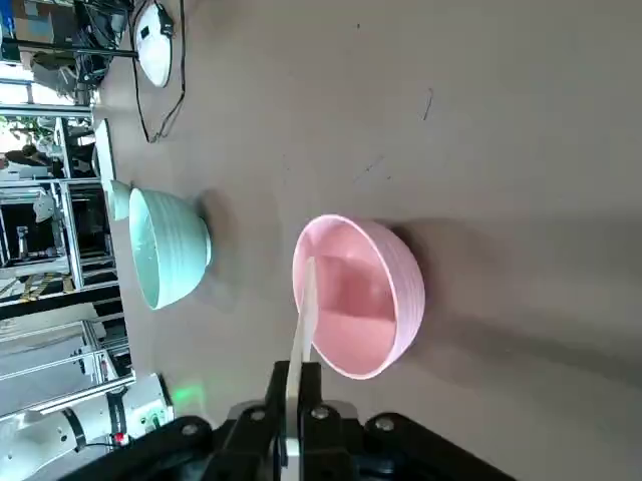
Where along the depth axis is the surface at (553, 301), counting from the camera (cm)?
21.5 cm
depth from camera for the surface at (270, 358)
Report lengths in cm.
52.4 cm
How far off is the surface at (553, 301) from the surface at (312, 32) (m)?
0.298 m
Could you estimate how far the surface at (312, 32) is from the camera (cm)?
35.4 cm
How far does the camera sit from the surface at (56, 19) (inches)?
49.9 in
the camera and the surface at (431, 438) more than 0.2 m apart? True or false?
false
